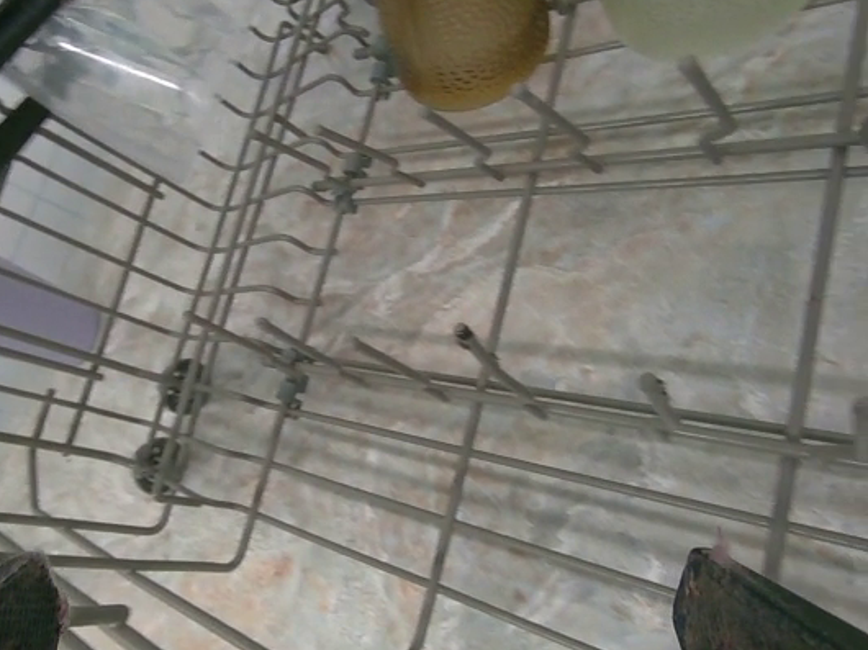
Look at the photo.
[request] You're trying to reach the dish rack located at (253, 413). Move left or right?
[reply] left
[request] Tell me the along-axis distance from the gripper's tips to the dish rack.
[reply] around 0.267 m
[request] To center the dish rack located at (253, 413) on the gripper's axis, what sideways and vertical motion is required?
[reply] left 0.066 m, down 0.133 m
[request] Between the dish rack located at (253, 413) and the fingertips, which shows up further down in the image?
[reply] the fingertips
